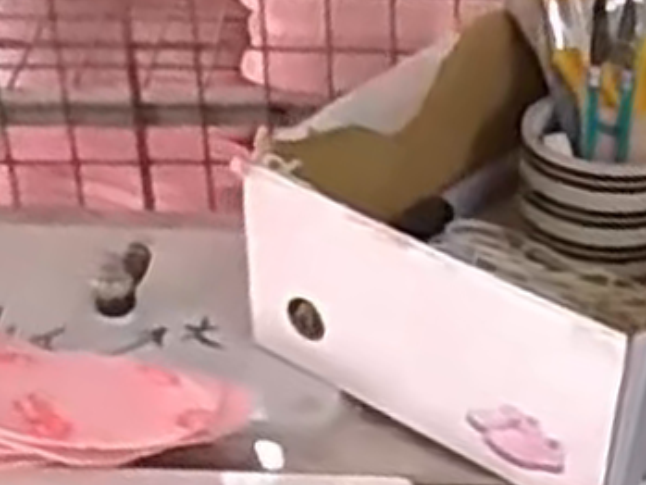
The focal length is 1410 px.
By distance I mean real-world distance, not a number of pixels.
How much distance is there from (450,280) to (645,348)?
7.6cm

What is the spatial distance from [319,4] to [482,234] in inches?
10.99

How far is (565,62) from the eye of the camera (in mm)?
654

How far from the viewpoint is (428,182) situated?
0.67m

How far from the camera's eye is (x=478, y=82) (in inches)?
26.11

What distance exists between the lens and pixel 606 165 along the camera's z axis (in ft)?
2.04

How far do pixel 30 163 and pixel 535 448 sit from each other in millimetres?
528

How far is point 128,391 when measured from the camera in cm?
54.1

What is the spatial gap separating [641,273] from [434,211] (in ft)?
0.33

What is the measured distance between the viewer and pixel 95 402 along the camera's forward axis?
0.53 m

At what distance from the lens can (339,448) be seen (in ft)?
1.85

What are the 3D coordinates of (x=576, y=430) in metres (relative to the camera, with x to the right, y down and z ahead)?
(0.090, 0.067, 0.495)

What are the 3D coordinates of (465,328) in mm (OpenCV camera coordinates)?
(52, 31, 512)

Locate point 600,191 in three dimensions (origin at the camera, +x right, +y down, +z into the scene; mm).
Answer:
(125, -23, 623)

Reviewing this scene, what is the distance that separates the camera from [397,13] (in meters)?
0.87

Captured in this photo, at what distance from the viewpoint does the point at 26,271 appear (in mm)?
655

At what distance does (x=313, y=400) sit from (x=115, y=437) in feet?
0.29
